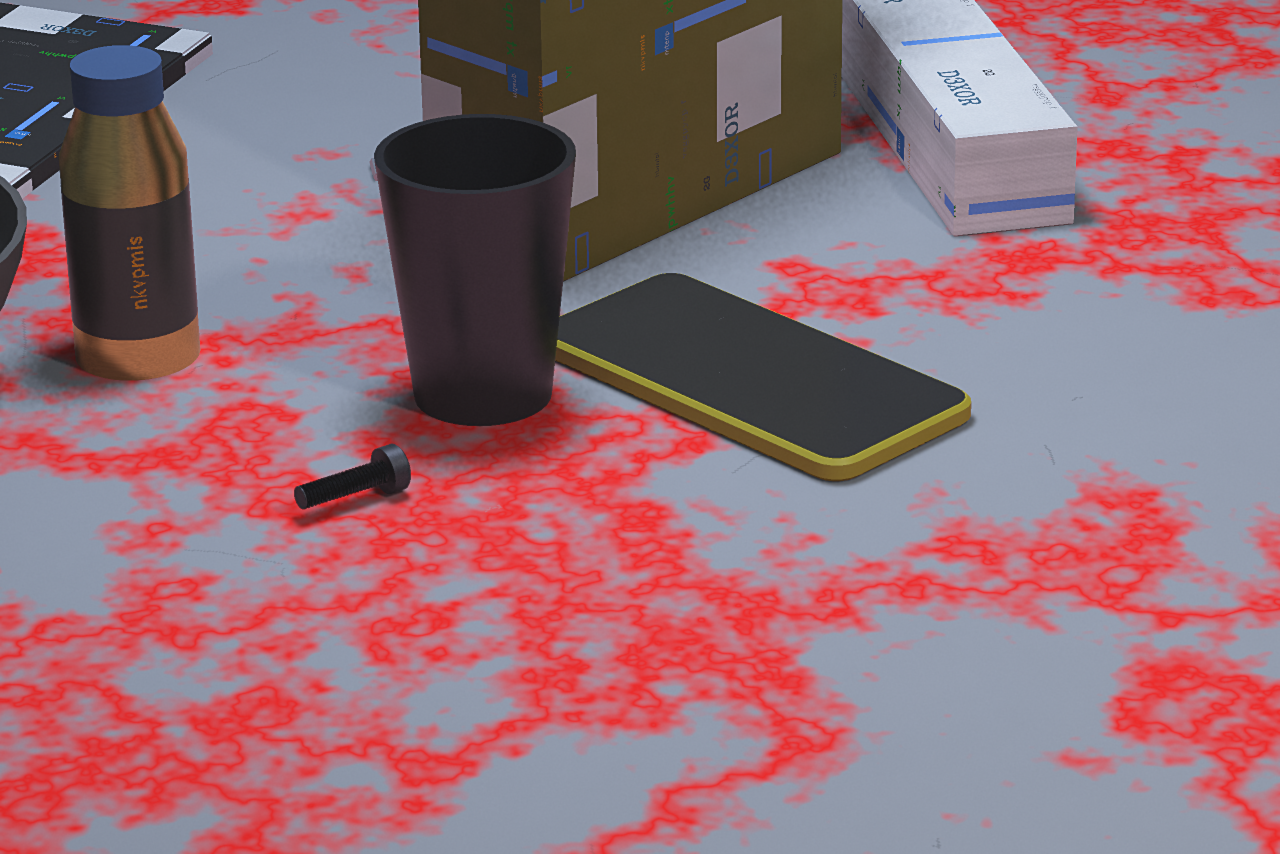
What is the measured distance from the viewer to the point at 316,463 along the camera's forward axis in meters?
1.31

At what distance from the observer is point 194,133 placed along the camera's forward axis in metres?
1.55

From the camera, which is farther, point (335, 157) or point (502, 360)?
point (335, 157)

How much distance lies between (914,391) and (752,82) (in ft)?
0.62

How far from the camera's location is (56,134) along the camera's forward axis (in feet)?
5.01

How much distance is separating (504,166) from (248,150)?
0.729 feet

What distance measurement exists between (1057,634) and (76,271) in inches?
14.34

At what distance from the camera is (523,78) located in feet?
4.56

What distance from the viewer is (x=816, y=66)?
4.912 ft

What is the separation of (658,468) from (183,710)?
20.2 cm

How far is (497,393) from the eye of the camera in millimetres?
1322

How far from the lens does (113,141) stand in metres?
1.33

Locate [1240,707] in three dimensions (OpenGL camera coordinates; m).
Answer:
(0.173, -0.081, -1.164)

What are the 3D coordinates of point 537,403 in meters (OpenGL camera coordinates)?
(-0.034, 0.008, -1.334)

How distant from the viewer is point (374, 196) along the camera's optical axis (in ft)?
4.91

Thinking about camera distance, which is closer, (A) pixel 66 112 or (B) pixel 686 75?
(B) pixel 686 75

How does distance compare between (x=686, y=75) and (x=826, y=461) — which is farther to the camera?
(x=686, y=75)
